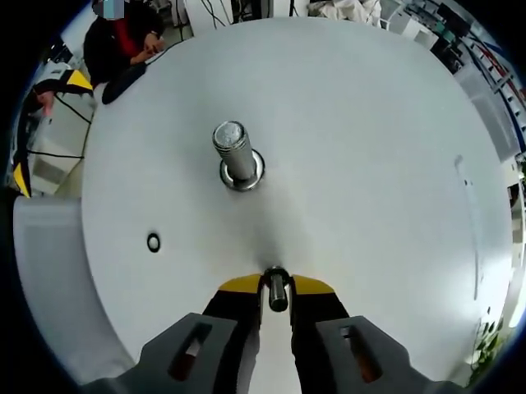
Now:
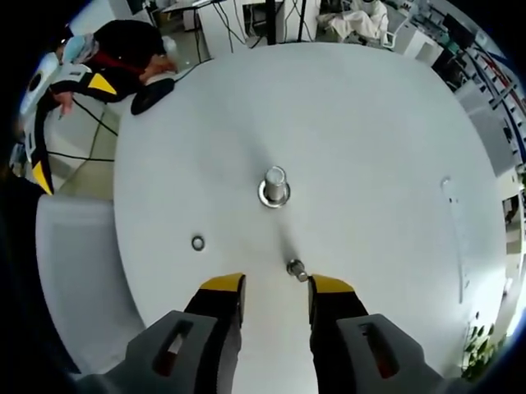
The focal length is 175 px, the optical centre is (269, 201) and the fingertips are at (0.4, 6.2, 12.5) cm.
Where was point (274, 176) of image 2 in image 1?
[227, 135]
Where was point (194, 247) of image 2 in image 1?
[150, 248]
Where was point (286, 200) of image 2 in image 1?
[259, 179]
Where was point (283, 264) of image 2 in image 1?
[255, 264]
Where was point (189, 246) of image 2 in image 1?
[145, 247]
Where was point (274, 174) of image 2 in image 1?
[226, 131]
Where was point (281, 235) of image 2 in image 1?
[254, 226]
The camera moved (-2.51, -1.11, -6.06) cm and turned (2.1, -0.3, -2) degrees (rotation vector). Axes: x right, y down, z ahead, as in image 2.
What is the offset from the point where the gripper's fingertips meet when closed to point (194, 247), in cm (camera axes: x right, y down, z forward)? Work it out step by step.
Same point in image 1: (150, 248)
Lens distortion: too large to triangulate
Estimated depth ≈ 20.1 cm
Right of the camera ≈ -9.4 cm
Down from the camera ≈ 5.8 cm
From the fingertips = (right, down, depth) − fingertips = (-9.4, 5.8, 20.1) − (0.4, 6.2, 12.5) = (-9.8, -0.4, 7.6) cm
Between the fingers? no
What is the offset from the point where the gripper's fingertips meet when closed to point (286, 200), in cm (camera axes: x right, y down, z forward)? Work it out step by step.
Same point in image 1: (259, 179)
Lens distortion: small
Corrected for the turn = (259, 179) rotated by (-2.1, 0.3, 2) degrees = (261, 185)
Shift in x = 261 − 286 = -25 px
Pixels from centre = 261 − 269 = -8 px
Depth = (focal length × move right − pixels from centre × move ahead) / shift = (175 × (-2.51) − (-8) × (-6.06)) / (-25) = (-439.25 − 48.48) / (-25) = -487.73 / (-25) = 19.5 cm
Right of the camera = (x − centre x) × depth / focal length = (286 − 269) × 19.5 / 175 = 1.9 cm
Down from the camera = (y − centre y) × depth / focal length = (200 − 201) × 19.5 / 175 = -0.1 cm
From the fingertips = (right, down, depth) − fingertips = (1.9, -0.1, 19.5) − (0.4, 6.2, 12.5) = (1.5, -6.3, 7.0) cm
Between the fingers? no
